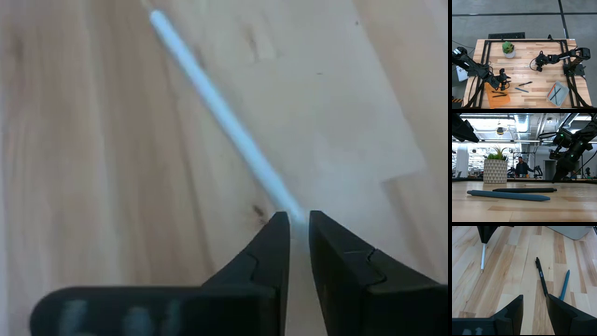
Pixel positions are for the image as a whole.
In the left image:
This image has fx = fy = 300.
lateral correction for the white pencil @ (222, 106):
left
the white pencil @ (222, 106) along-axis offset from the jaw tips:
0.038 meters
